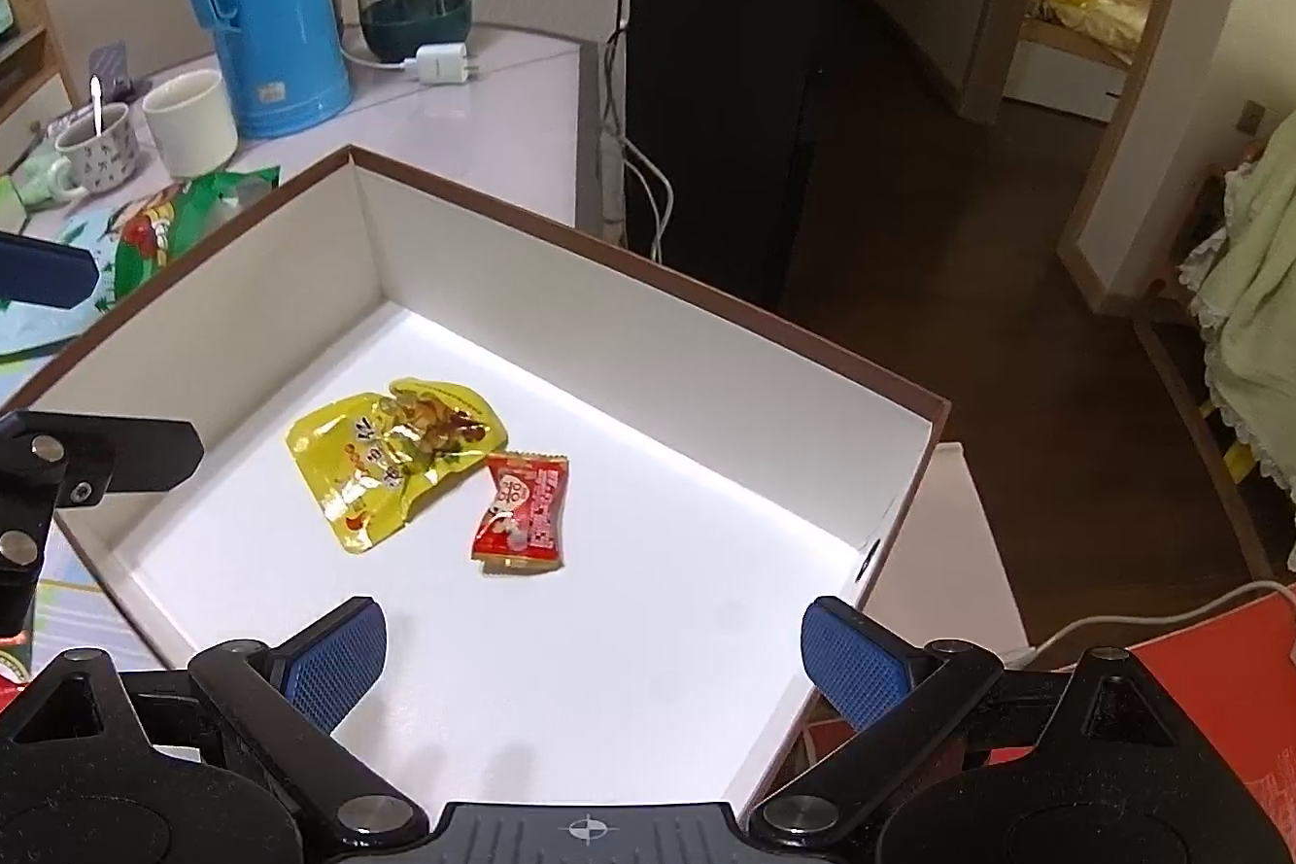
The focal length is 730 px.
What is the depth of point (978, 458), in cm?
131.7
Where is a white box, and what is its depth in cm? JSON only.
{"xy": [747, 466], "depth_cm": 35.8}
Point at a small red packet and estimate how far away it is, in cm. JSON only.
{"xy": [521, 528], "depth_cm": 34.3}
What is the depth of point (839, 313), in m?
1.56
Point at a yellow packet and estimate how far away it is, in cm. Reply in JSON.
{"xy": [370, 453], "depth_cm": 37.2}
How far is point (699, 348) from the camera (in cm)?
32.0
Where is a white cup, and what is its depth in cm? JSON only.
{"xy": [191, 123], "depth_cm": 54.5}
